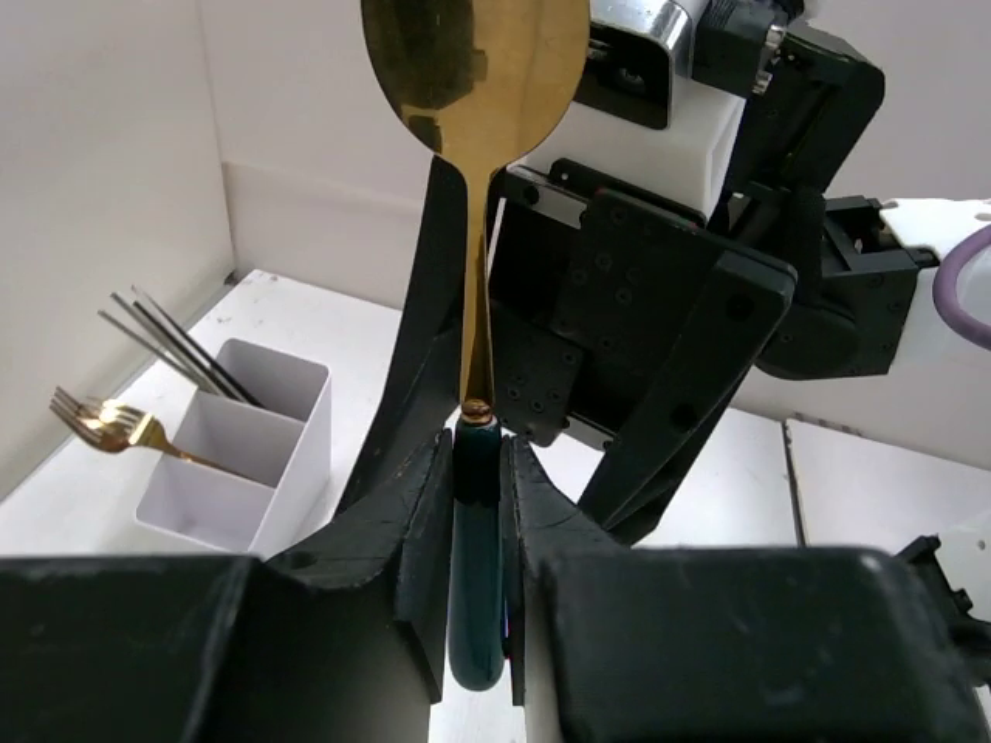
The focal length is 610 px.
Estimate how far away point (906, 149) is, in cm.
53.2
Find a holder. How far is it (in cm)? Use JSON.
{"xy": [194, 510], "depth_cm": 49.1}
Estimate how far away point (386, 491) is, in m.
0.104
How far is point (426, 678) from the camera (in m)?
0.092
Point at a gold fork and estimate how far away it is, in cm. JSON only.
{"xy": [112, 426], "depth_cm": 41.8}
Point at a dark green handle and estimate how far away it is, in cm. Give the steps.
Position in the image: (476, 610)
Edges: (476, 426), (476, 689)
Size in pixels = 689 - 426 = 263 px
Real size ≈ 5.5 cm
Distance = focal length × real size / size in pixels = 610 × 5.5 / 263 = 12.8 cm
